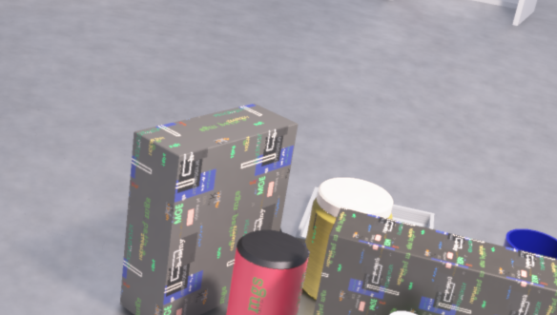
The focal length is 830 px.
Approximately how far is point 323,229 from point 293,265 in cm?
14.2

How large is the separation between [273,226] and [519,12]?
5.429 feet

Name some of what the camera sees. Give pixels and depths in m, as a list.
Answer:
- box (199, 207): 0.780 m
- can (264, 300): 0.738 m

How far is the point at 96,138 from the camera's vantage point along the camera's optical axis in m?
1.209

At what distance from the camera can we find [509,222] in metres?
1.158

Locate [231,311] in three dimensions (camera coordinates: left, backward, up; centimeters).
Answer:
(4.4, -76.4, -14.3)

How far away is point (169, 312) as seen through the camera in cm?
80.5

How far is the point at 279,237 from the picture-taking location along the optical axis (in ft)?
2.521

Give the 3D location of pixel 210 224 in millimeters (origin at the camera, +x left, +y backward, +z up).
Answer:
(66, -801, -64)

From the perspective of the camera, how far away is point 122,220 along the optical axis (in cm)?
100.2

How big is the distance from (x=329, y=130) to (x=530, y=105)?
1.721 ft

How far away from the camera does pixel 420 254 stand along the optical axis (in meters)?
0.645

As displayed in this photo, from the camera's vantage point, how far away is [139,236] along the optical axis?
79.5cm

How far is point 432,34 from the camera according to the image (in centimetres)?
209.5

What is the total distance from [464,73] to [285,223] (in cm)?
89.4
